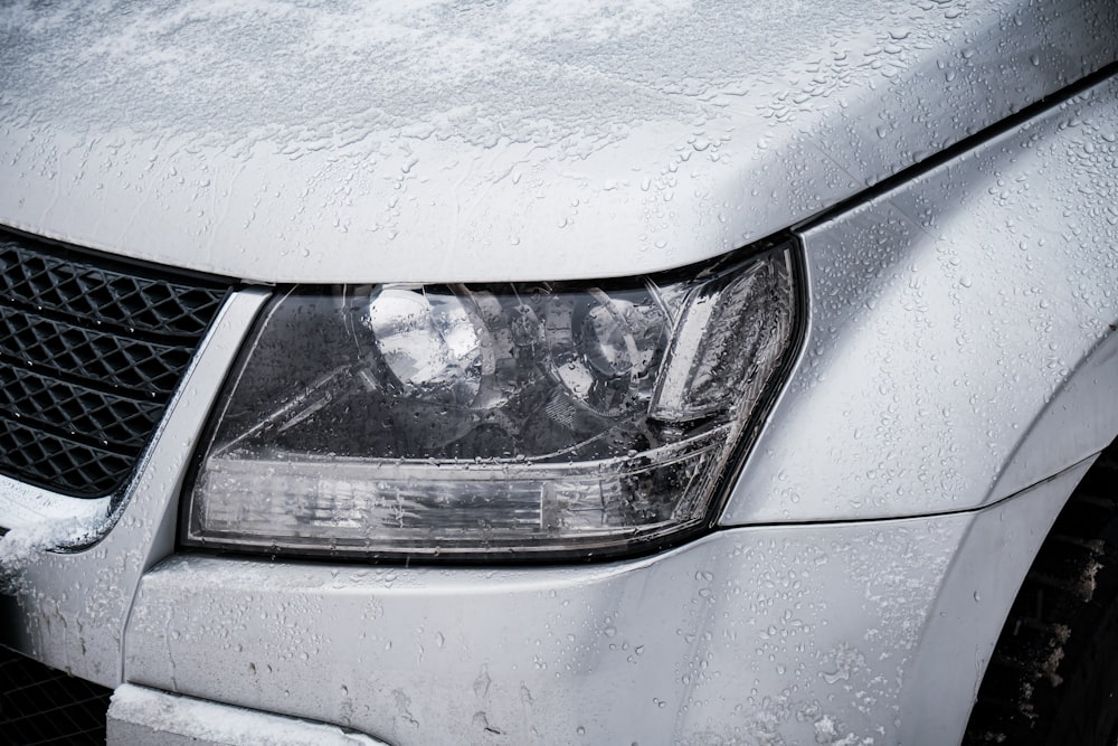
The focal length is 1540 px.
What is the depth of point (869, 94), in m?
1.206
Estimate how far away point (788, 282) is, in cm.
118.3
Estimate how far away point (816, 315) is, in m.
1.171
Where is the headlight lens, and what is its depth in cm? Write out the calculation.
Pixel: (493, 415)
Opposite edges: (198, 464), (784, 357)
Span in the image = √((784 - 198)² + (464 - 357)²) = 596 px
True span ≈ 46.0 cm
Depth = focal length · true span / span in the image = 1540 · 46.0 / 596 = 118.9 cm
